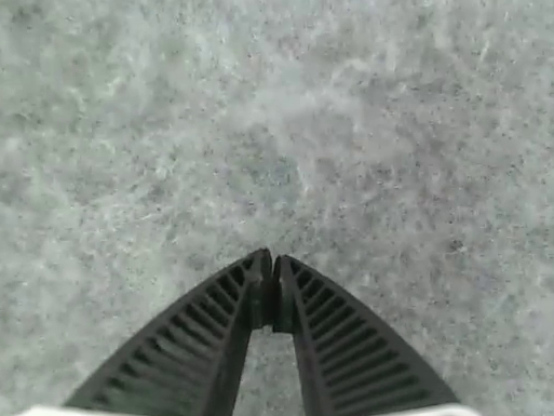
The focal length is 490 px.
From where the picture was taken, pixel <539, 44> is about 16.7 cm away.
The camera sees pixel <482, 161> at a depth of 15.8 cm.
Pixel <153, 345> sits 9.7 cm from the camera.
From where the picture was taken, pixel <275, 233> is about 14.9 cm away.
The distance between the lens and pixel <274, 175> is 15.1 cm.
